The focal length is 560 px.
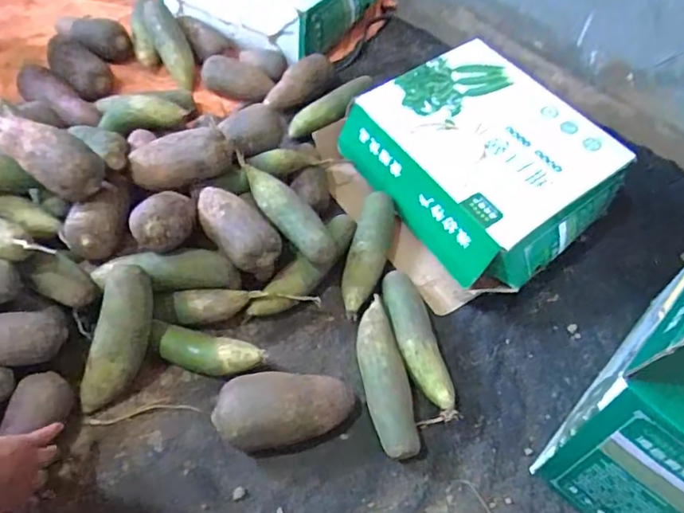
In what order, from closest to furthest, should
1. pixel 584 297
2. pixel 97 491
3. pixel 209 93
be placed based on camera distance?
pixel 97 491 < pixel 584 297 < pixel 209 93

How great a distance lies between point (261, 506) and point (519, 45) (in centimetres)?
98.1

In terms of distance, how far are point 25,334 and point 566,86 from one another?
99.8cm

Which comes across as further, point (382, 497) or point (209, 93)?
point (209, 93)

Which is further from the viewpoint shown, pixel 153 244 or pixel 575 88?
pixel 575 88

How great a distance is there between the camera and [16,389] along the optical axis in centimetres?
64.2

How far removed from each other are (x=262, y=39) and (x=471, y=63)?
0.401 meters

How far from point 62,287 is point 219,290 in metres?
0.191

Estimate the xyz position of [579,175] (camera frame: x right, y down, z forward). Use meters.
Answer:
(0.328, -0.112, 0.777)

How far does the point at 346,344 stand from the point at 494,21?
2.547 ft

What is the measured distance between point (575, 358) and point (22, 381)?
702 millimetres

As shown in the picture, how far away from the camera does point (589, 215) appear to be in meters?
0.789

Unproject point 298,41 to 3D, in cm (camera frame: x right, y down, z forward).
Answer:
(-8.2, -40.2, 105.3)

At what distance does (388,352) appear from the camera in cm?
70.6

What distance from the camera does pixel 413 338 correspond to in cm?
72.8

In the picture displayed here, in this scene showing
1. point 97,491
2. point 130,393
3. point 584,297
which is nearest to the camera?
point 97,491

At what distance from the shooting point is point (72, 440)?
26.62 inches

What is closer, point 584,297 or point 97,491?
point 97,491

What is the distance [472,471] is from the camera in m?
0.682

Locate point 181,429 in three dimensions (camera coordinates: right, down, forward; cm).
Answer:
(-19.9, 21.5, 69.6)

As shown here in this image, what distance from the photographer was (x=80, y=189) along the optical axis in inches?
27.68

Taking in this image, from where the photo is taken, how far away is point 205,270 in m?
0.748

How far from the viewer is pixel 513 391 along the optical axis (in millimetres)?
742
